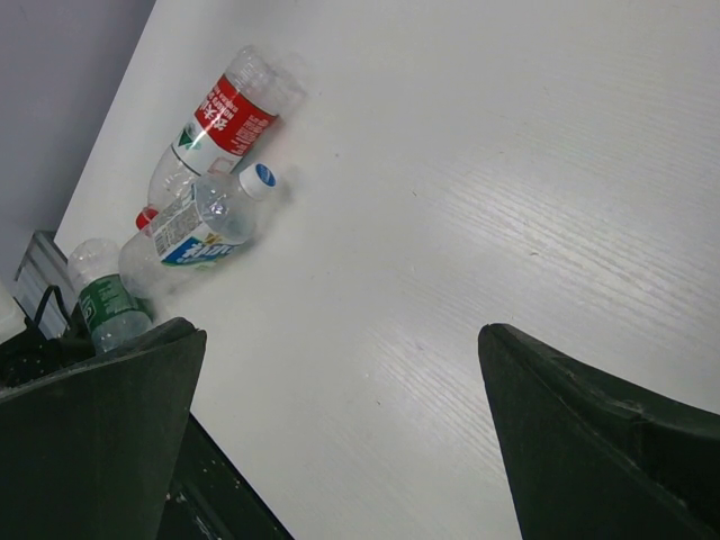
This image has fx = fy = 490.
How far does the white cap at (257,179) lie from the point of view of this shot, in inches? 17.1in
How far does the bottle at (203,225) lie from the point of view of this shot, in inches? 17.3in
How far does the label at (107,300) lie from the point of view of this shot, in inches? 20.5in
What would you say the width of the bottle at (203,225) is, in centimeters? 6.9cm
